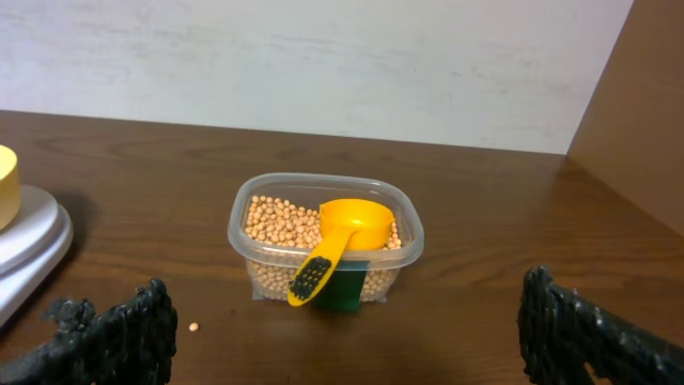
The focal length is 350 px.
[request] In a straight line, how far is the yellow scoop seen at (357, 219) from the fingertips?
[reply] Estimated at 21.4 centimeters.
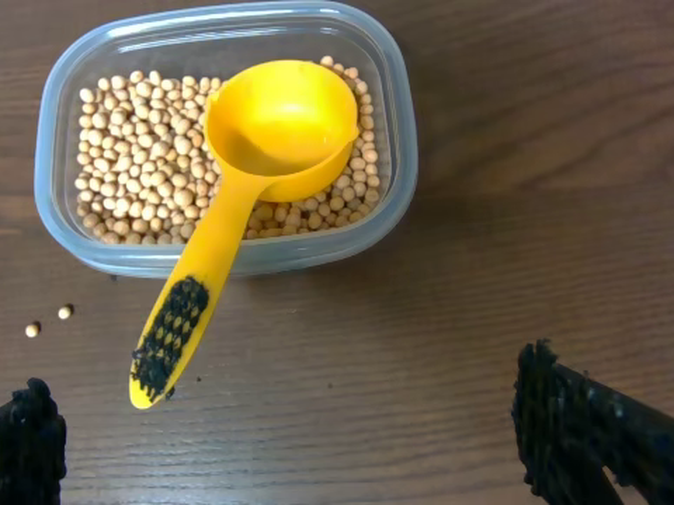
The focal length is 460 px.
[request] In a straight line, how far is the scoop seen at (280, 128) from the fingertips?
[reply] Estimated at 15.2 centimeters.
